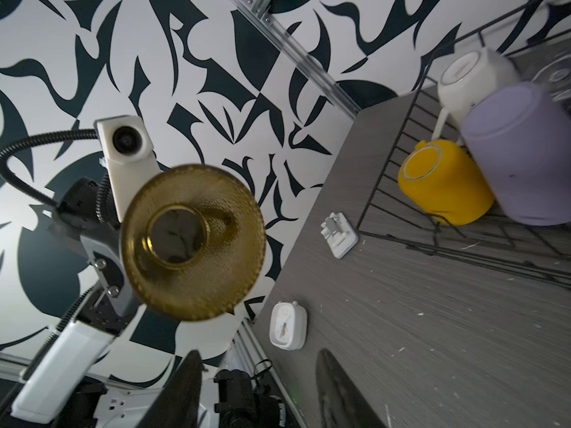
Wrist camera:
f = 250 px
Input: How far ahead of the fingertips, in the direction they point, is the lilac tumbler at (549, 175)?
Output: It's 0.17 meters.
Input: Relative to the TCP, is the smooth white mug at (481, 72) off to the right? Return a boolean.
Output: true
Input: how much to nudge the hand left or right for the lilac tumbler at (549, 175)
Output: Something like 0.28 meters to the right.
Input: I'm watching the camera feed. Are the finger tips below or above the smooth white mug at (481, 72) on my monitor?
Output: The finger tips appear below the smooth white mug at (481, 72) in the picture.
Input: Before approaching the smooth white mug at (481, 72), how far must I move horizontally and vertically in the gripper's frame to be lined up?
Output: It's 0.28 meters to the right and 0.11 meters up.
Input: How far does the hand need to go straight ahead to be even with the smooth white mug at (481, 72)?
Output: Still 0.29 meters.
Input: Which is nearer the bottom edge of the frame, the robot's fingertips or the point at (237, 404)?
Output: The point at (237, 404) is nearer the bottom of the frame than the robot's fingertips.
